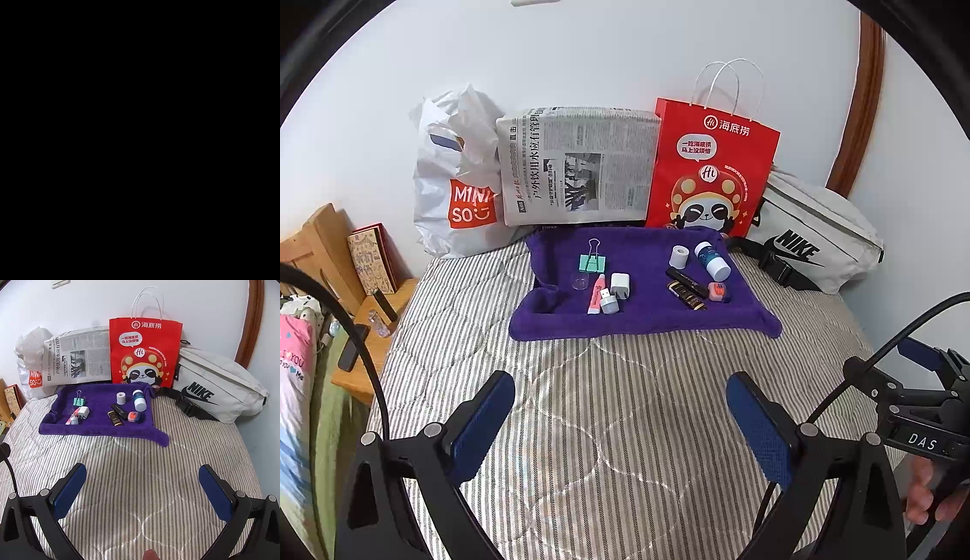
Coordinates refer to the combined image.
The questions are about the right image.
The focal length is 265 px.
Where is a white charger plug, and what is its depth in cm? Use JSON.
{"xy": [621, 285], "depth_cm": 37.7}
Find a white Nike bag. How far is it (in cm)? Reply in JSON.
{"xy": [815, 233], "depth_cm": 41.2}
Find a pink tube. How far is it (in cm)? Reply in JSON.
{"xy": [596, 297], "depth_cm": 37.3}
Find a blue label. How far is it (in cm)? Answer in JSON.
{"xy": [712, 259], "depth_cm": 43.1}
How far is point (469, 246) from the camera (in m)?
0.42
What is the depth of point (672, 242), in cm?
48.7
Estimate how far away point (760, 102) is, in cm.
38.5
